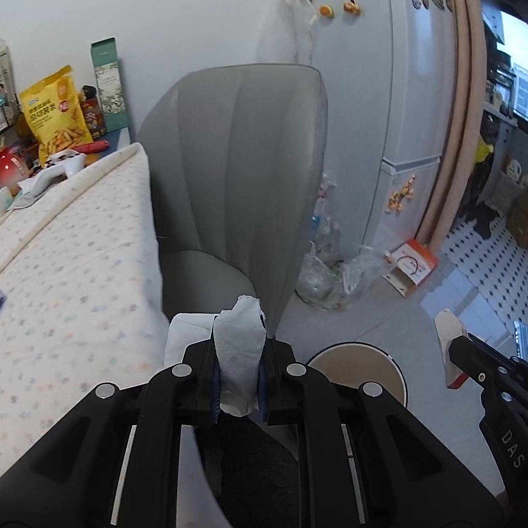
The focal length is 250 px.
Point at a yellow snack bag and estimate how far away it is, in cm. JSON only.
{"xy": [52, 112], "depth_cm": 48.5}
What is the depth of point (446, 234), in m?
0.909
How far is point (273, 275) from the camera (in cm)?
43.5
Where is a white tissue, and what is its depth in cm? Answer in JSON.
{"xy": [239, 332], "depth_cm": 8.7}
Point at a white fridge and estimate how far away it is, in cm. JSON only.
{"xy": [404, 123], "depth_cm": 55.8}
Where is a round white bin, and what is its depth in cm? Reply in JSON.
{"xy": [348, 364], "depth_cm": 50.9}
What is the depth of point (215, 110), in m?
0.463
